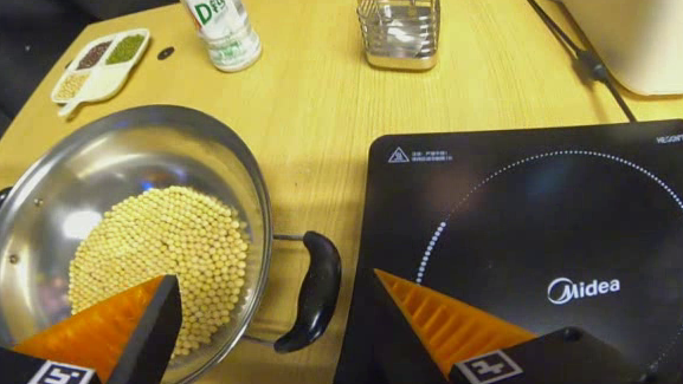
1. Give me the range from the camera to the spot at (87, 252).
about 28.4 cm
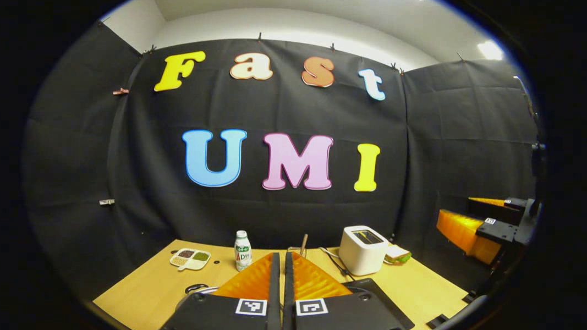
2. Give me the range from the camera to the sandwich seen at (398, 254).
about 52.6 cm
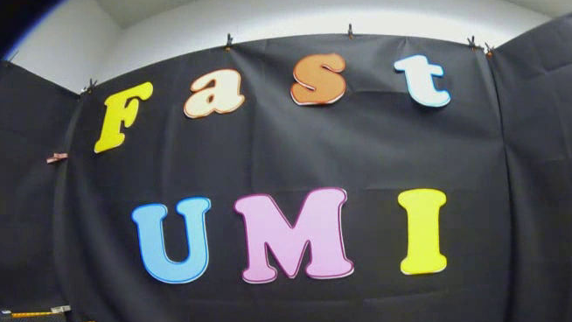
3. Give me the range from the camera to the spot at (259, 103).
about 107.4 cm
